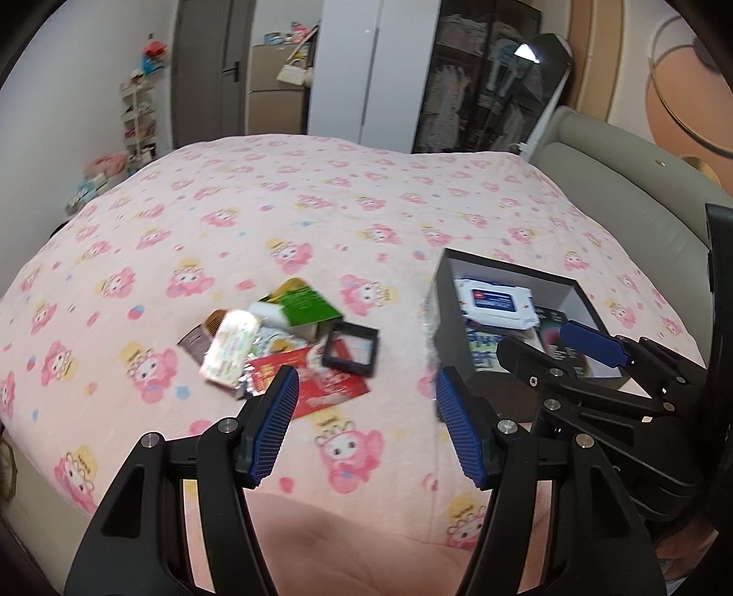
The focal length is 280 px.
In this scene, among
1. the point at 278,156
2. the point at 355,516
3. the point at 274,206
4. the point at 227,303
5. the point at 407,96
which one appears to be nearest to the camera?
the point at 355,516

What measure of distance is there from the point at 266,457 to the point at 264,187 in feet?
2.54

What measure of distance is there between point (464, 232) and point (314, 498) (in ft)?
2.24

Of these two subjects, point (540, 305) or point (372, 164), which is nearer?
point (540, 305)

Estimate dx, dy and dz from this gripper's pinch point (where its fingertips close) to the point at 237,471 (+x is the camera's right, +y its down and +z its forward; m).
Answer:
(-0.032, 0.010, -0.073)

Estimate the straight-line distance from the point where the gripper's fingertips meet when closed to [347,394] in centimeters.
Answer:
22.3

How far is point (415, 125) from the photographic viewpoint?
173.2 centimetres

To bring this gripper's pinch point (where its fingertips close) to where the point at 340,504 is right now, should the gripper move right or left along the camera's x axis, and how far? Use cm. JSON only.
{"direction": "left", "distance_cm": 2.7}

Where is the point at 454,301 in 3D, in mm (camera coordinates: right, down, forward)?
(116, 4, 354)

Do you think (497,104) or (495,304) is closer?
(495,304)

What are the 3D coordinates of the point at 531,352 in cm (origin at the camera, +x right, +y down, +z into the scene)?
(8.6, 2.8, 12.6)

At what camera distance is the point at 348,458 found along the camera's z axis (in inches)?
11.11

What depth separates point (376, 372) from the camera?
364 millimetres

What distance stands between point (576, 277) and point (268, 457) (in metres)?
0.75

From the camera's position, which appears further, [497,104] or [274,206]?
[497,104]

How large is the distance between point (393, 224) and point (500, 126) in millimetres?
1870

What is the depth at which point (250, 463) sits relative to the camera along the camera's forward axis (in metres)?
0.06

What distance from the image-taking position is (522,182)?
1.02 m

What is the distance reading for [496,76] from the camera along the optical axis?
142.5 centimetres

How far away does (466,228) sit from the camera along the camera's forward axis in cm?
72.9

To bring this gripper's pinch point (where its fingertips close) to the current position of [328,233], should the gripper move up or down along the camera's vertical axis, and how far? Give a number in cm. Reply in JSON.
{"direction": "up", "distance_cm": 17.2}

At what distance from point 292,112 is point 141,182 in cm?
142.2

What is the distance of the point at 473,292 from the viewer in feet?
1.42

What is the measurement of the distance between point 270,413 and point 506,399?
11.80 inches

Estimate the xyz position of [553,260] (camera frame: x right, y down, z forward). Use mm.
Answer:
(502, -103, 627)

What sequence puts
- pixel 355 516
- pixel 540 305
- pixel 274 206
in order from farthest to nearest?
pixel 274 206 > pixel 540 305 > pixel 355 516

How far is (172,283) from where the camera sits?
1.308 feet
